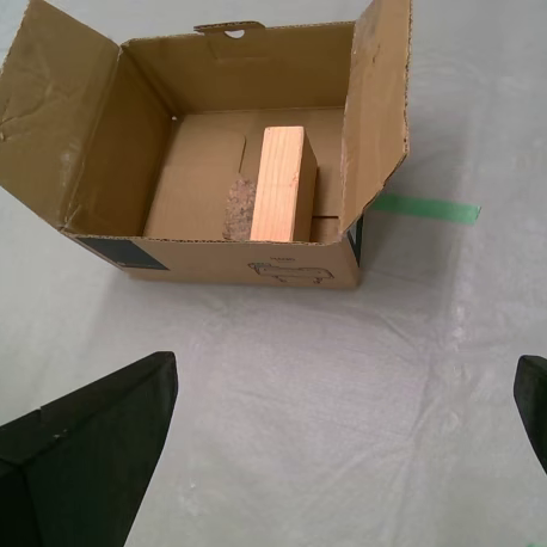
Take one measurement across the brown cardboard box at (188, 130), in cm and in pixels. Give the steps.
Real size ≈ 21.5 cm
Edges: (188, 35), (188, 280)
Apparent size = 280 - 35 = 245 px
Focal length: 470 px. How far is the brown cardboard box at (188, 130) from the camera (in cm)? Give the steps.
Distance = focal length × real size / apparent size = 470 × 21.5 / 245 = 41.2 cm
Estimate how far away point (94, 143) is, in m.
0.391
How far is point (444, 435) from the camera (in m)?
0.345
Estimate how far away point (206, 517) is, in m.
0.360
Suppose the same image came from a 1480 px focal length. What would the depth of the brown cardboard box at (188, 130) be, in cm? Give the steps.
Distance = focal length × real size / apparent size = 1480 × 21.5 / 245 = 129.9 cm
